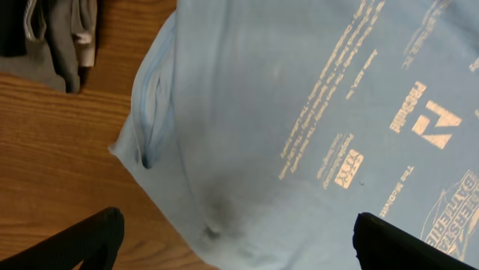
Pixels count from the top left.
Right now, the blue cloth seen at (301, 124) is 18 centimeters from the gripper tips.
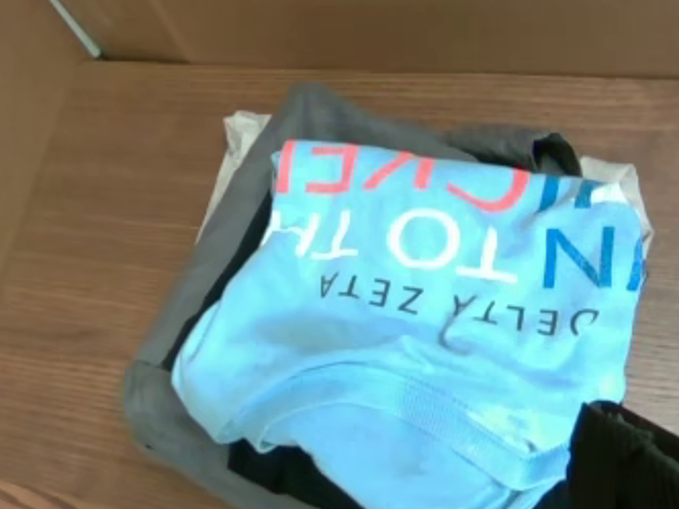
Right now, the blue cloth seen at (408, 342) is 25 centimeters from the gripper tips.
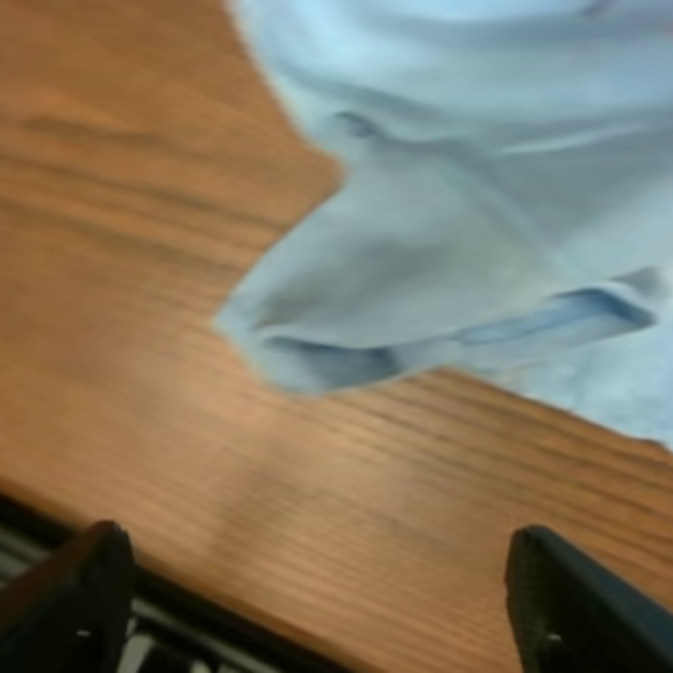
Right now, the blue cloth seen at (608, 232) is 16 centimeters from the gripper tips.
